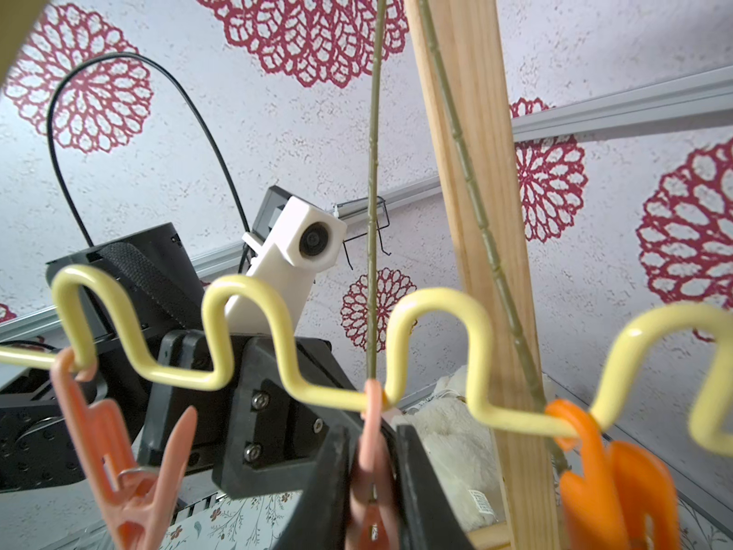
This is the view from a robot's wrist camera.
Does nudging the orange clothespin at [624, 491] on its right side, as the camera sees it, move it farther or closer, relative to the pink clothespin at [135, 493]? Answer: Closer.
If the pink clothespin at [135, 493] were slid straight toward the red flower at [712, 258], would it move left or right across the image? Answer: Right.
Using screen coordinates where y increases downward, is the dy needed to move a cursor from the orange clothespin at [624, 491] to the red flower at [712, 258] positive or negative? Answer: Negative.
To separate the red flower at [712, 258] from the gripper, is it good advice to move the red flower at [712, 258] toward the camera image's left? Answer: No.
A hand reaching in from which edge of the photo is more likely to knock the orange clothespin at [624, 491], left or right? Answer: Right.
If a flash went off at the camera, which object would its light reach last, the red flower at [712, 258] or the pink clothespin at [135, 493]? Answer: The red flower.
